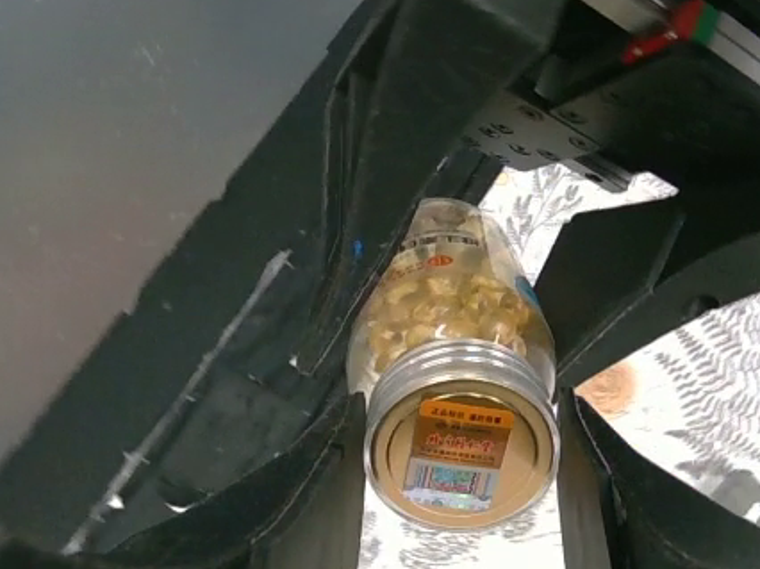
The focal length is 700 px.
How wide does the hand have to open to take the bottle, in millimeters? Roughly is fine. 48
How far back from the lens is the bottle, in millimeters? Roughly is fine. 142
